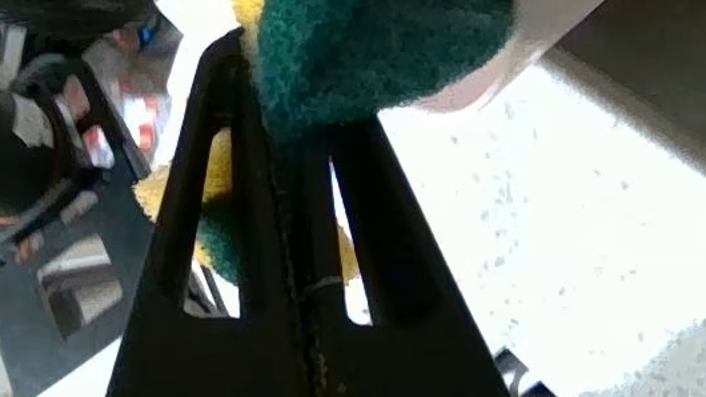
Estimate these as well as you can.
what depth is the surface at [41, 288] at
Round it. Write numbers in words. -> Fifty-seven centimetres.
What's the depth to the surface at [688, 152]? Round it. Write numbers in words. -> Twenty-nine centimetres.
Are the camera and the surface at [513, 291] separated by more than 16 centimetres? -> Yes.
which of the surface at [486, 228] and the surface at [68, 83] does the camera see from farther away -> The surface at [68, 83].
